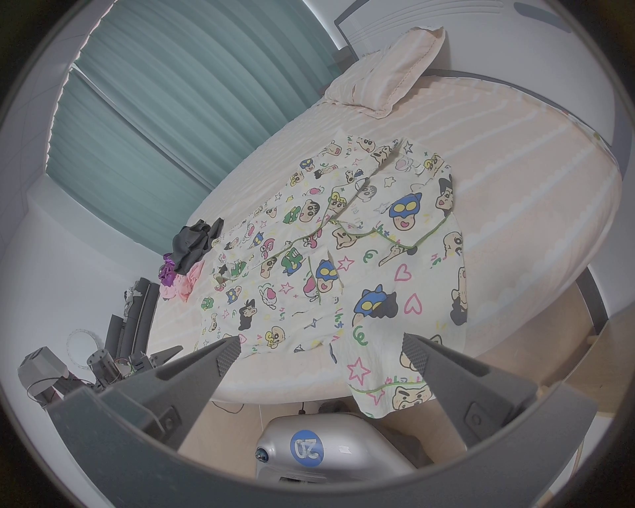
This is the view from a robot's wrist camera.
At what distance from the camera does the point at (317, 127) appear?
About 62.0 centimeters from the camera.
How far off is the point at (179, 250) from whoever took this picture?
Maybe 62.6 centimeters.
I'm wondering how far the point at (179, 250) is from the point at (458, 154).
I get 95.7 centimeters.
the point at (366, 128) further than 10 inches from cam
Yes
